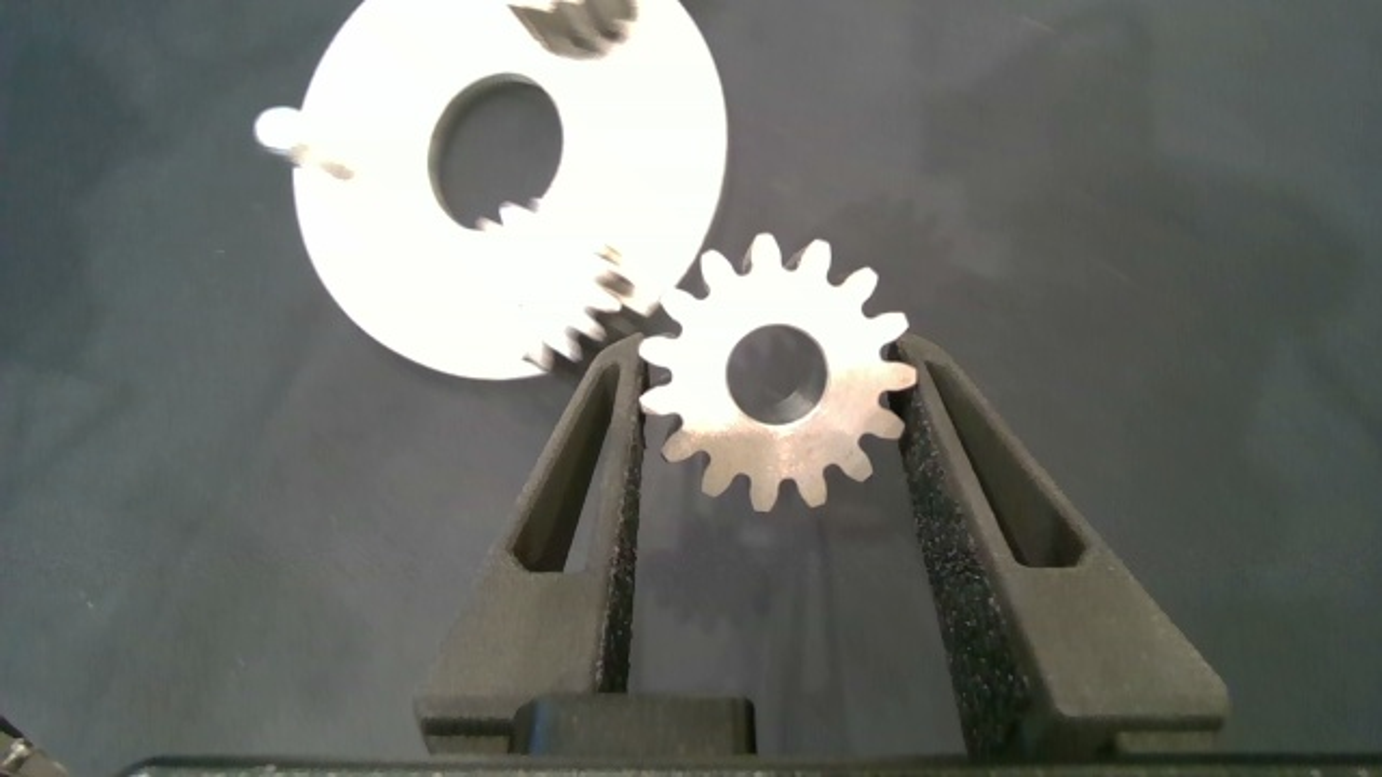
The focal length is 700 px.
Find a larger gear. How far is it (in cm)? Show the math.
Position in the image: (784, 294)
Endpoints: (709, 452), (869, 270)
Span in the image = √((869 − 709)² + (452 − 270)²) = 242 px
Real span ≈ 3.6 cm
Distance from the camera = focal length × real span ÷ span in the image = 700 × 3.6 ÷ 242 = 10.4 cm
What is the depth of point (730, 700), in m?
0.060
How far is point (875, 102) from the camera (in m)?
0.202
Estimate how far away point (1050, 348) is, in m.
0.190
